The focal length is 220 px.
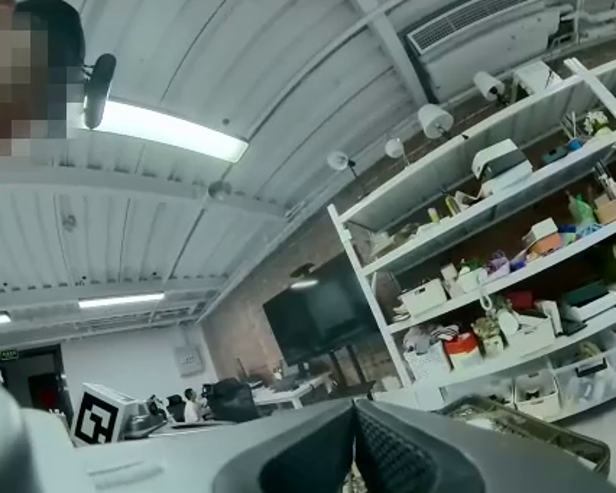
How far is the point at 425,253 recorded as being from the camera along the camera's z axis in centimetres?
157.9

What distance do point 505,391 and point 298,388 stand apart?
1838 millimetres

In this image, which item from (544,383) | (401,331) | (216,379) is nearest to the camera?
(544,383)

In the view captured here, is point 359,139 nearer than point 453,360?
No

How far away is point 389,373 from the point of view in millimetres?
1775

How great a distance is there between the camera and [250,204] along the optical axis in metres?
2.550

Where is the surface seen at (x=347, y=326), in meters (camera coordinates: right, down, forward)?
(0.308, 0.635, 1.643)

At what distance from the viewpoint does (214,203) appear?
221.0cm

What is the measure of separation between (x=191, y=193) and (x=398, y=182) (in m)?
1.831

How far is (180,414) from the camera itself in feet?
9.481

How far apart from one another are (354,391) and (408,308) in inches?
36.30

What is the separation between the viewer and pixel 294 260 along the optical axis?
279.0cm

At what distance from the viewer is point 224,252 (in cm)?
343.3

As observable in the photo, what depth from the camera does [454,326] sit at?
1.116 m

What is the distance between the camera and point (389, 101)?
1.914 m

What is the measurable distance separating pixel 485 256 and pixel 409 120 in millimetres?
1378

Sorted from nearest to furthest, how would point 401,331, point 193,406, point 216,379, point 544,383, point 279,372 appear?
1. point 544,383
2. point 401,331
3. point 279,372
4. point 193,406
5. point 216,379

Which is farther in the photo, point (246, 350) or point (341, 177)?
point (246, 350)

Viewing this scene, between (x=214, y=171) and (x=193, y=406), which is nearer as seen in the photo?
(x=214, y=171)

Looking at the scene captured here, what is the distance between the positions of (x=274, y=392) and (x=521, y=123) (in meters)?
3.254

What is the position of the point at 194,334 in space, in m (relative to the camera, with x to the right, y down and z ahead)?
(-2.634, 1.859, 4.537)

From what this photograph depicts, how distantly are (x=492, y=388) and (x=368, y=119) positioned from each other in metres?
2.610

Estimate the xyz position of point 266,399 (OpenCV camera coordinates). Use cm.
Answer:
(-51.8, 162.1, 202.1)
